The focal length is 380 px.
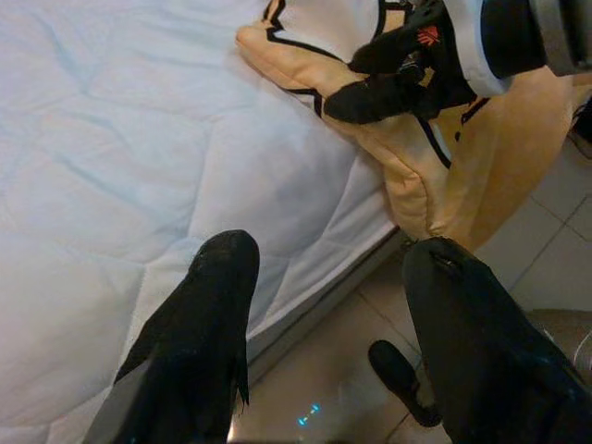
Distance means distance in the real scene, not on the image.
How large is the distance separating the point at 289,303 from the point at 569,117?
314mm

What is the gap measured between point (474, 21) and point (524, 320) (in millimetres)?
172

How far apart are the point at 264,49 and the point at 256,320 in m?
0.214

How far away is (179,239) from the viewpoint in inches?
10.09

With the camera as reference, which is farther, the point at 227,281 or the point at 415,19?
the point at 415,19

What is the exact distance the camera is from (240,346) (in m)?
0.082

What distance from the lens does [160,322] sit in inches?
2.68

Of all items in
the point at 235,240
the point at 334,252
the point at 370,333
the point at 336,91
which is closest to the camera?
the point at 235,240

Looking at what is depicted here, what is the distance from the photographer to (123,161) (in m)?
0.257

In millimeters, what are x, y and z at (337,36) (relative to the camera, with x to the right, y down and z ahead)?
(30, -146, 293)

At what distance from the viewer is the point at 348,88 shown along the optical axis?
25.6 centimetres

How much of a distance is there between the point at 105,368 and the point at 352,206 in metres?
0.220

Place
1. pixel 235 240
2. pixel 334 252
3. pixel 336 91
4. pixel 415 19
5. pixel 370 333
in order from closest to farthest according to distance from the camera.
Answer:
pixel 235 240 → pixel 415 19 → pixel 336 91 → pixel 334 252 → pixel 370 333

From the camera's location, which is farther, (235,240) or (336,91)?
(336,91)

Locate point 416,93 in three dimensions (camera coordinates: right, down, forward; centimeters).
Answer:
(6.8, -7.5, 21.7)

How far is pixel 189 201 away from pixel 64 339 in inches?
4.42

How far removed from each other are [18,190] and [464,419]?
27.6cm

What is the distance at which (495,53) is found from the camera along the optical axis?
19.0cm

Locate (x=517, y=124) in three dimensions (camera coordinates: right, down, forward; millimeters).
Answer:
(206, -94, 355)

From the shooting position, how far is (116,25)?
30.5 centimetres

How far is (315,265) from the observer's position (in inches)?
13.14

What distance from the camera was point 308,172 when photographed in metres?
0.292

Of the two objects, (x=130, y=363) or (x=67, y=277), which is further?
(x=67, y=277)
